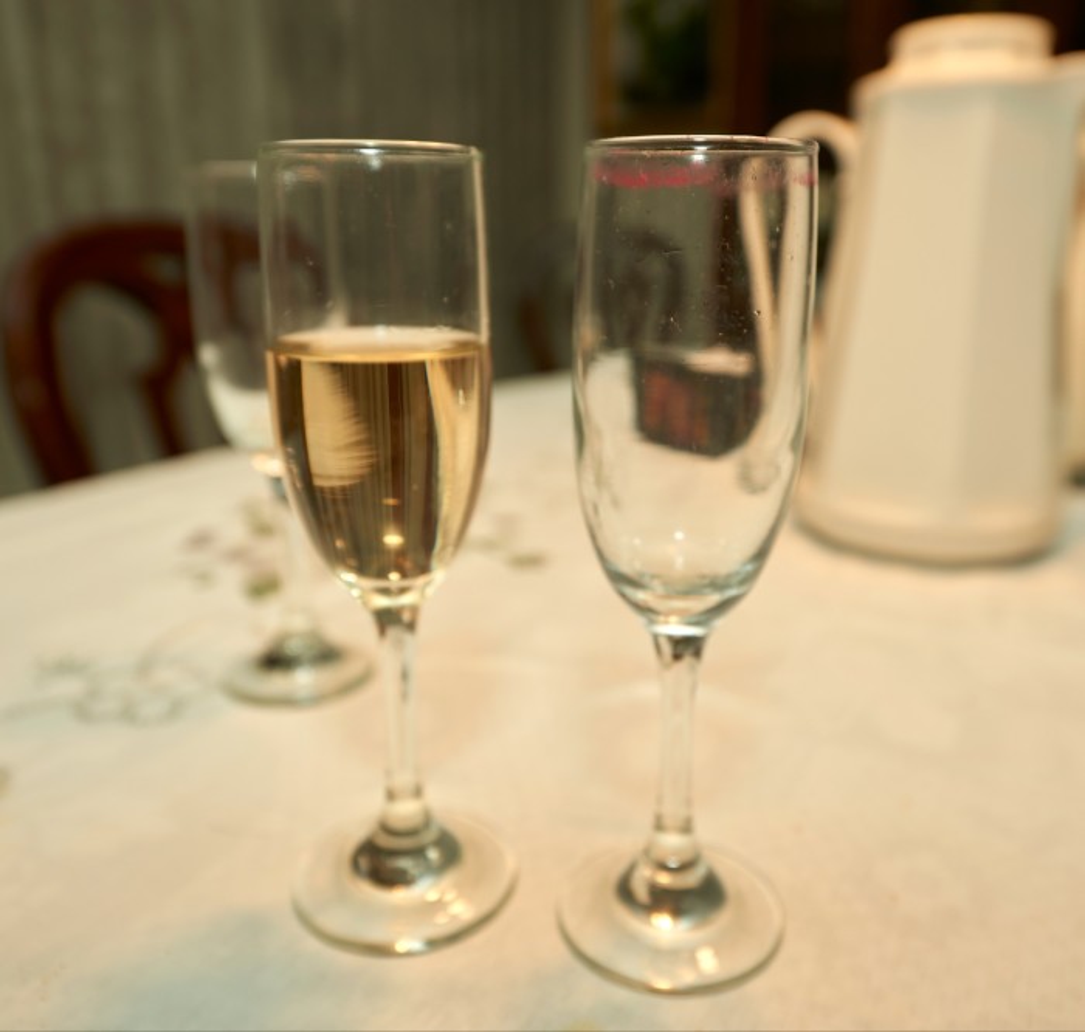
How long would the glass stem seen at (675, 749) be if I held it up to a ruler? I'd say 60 millimeters.
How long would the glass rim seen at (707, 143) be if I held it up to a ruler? I'd say 50 millimeters.
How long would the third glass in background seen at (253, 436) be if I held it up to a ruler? I'd say 185 millimeters.
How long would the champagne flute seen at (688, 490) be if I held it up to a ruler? I'd say 199 millimeters.
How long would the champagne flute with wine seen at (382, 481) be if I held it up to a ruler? I'd say 206 millimeters.
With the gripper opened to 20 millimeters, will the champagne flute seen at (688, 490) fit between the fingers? No
